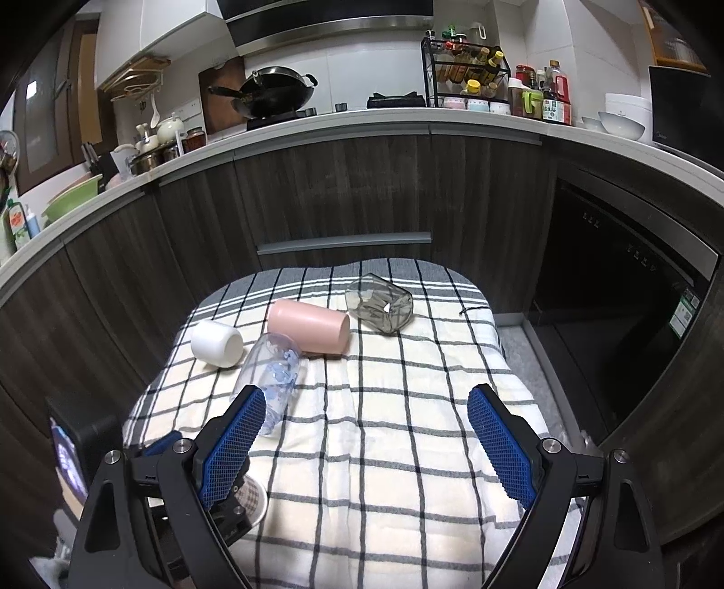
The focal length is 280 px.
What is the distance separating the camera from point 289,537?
0.653 ft

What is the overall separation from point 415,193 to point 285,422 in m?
0.709

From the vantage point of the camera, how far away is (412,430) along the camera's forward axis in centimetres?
29.4

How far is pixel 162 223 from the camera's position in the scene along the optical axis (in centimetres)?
82.7

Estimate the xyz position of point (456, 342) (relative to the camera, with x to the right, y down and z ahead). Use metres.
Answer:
(0.134, 0.046, 0.396)

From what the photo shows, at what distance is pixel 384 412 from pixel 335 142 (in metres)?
0.704

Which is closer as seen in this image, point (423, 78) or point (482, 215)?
point (482, 215)

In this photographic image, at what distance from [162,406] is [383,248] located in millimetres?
754

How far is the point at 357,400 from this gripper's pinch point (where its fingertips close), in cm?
22.1

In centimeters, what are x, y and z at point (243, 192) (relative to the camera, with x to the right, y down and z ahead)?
(-39.2, -38.1, 77.5)

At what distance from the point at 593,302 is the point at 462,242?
459mm

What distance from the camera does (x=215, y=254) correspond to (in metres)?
0.919

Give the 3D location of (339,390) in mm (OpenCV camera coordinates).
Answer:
(-34, 102, 351)

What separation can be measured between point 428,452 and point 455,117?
30.42 inches

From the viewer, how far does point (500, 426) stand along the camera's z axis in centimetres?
8.3

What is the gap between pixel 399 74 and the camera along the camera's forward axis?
3.019 ft

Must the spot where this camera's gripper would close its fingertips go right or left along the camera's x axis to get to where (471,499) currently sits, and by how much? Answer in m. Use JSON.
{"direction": "right", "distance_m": 0.104}

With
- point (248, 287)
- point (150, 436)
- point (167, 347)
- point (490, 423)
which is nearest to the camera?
point (490, 423)

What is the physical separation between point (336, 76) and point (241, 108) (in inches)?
19.55

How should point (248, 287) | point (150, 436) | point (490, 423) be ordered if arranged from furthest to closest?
point (248, 287) > point (150, 436) > point (490, 423)

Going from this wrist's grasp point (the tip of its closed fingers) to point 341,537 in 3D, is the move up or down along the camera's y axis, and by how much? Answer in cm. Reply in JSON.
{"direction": "down", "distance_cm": 17.7}

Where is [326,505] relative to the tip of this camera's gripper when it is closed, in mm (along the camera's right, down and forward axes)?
(-40, 156, 98)

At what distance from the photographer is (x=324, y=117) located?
0.616 meters

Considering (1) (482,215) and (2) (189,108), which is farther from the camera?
(2) (189,108)

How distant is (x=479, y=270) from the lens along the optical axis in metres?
0.911

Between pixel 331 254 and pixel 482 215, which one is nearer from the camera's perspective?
pixel 482 215

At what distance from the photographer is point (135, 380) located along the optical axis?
2.230ft
